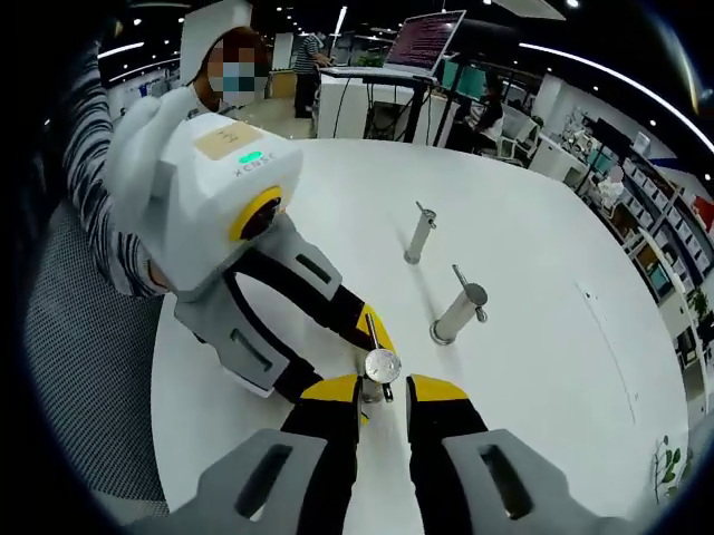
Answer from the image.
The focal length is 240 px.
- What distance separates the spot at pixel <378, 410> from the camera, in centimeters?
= 15.3
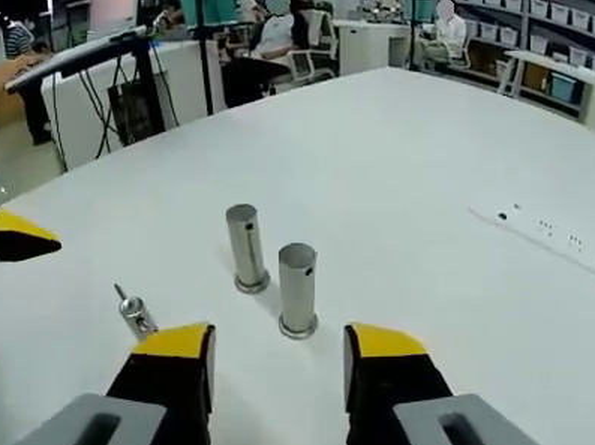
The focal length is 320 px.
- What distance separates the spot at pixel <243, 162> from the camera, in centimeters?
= 38.0
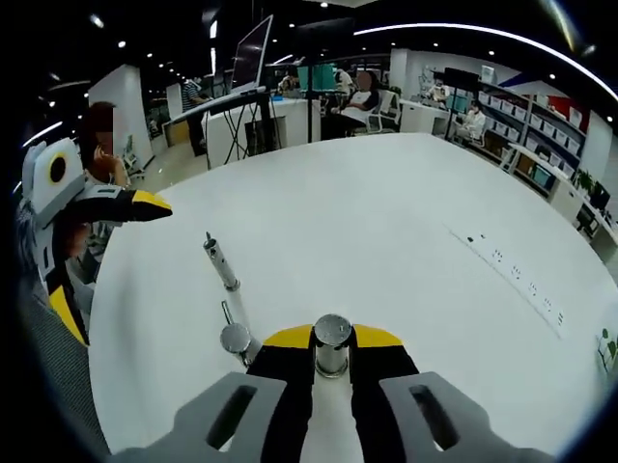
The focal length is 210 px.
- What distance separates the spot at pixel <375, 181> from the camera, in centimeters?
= 37.1
